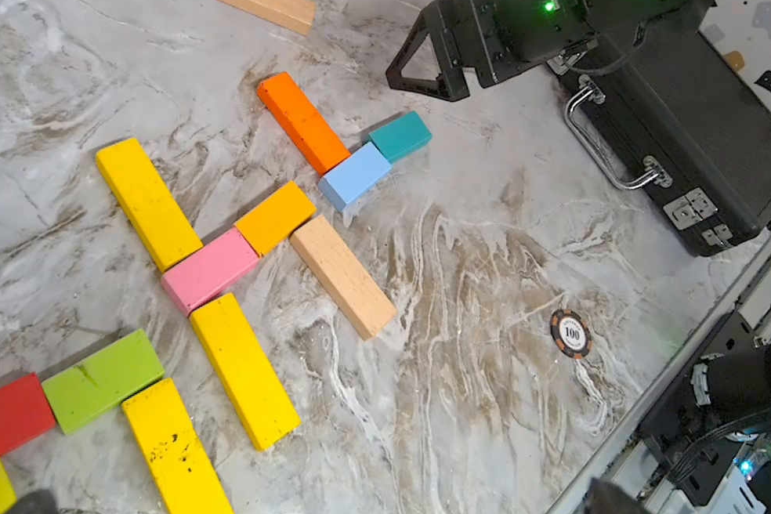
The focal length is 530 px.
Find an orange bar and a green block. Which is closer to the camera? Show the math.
Orange bar: at (302, 122), depth ~ 42.8 cm
Green block: at (119, 370), depth ~ 30.5 cm
Comparison: 30.5 < 42.8
Answer: green block
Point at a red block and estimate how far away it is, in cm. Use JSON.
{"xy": [9, 416], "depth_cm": 27.6}
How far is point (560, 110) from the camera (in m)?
0.584
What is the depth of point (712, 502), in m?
0.428
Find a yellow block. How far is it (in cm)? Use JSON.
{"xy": [155, 413], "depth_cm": 30.1}
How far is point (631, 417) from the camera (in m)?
0.437
